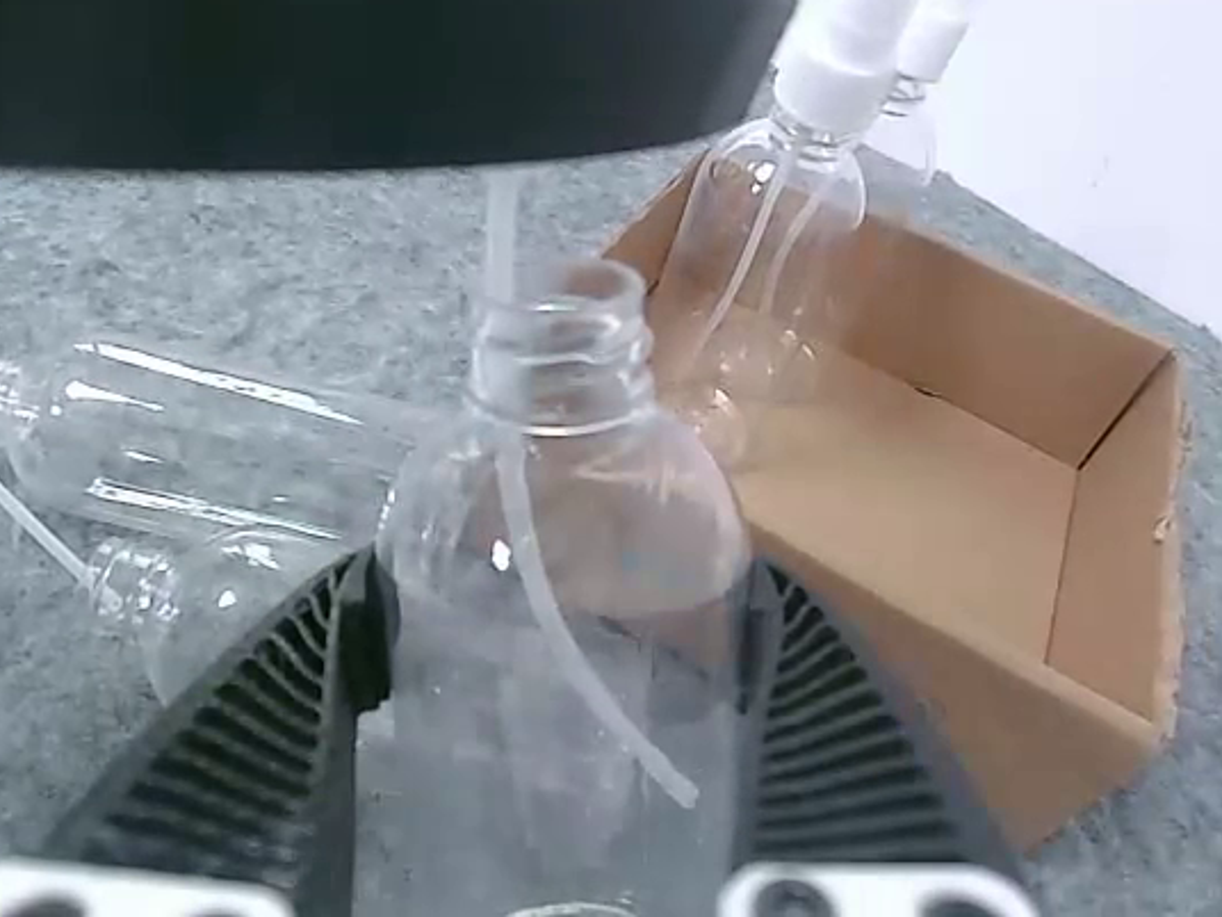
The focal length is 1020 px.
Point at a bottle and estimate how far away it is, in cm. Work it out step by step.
Position in the image: (561, 541)
Edge pixels: (397, 587), (744, 587)
Size in the image = 744 - 397 = 347 px
Physical size ~ 4.0 cm
Depth = focal length * physical size / size in the image = 1020 * 4.0 / 347 = 11.8 cm
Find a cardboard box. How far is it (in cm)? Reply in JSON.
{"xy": [967, 493], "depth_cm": 32.1}
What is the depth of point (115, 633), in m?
0.221
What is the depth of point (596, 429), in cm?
11.1
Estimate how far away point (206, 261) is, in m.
0.316
